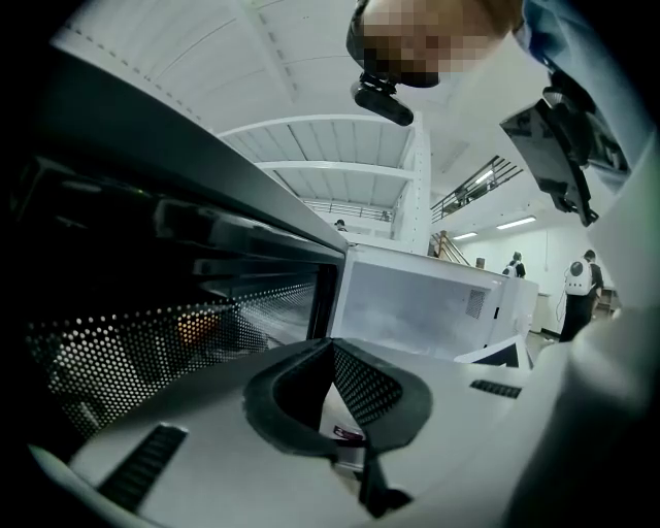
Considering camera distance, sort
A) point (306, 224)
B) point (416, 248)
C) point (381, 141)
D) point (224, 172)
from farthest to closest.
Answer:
point (381, 141) → point (416, 248) → point (306, 224) → point (224, 172)

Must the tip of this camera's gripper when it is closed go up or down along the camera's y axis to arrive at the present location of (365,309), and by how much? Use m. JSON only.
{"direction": "down", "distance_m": 0.033}

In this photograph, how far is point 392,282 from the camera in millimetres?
259

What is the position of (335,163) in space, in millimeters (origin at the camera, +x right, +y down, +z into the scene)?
(33, -590, 824)

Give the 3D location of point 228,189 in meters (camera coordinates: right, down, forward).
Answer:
(-0.040, -0.029, 0.051)

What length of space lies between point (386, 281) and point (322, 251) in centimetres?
15.8

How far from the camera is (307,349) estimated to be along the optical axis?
8.9 cm

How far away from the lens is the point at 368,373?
0.070 m

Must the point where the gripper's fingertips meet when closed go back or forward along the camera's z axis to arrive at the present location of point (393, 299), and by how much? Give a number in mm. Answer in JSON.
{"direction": "forward", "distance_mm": 160}

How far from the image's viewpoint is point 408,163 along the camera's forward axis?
90.6 cm

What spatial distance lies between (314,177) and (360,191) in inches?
14.44

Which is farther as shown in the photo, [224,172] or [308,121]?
[308,121]

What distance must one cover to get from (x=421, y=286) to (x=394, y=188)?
0.936 m

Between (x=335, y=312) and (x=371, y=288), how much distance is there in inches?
3.10

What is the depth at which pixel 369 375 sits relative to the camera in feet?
0.228

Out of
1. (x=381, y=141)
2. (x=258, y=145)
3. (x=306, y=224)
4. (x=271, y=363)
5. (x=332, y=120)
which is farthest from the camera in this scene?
(x=258, y=145)

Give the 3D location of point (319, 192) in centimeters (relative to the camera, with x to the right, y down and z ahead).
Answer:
(-9.6, -62.8, 129.9)

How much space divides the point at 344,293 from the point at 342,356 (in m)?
0.180

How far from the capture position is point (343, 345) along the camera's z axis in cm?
9.5

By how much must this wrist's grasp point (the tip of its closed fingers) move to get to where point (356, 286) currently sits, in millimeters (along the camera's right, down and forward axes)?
(38, -13, 159)

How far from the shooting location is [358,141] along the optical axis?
1055 millimetres

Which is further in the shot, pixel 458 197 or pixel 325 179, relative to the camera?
pixel 458 197

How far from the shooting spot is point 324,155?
1320 millimetres

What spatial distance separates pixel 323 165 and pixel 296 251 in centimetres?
92.1

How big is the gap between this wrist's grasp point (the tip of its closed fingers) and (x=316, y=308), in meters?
0.099

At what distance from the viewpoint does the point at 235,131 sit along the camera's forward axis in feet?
3.283

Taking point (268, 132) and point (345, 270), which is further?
point (268, 132)
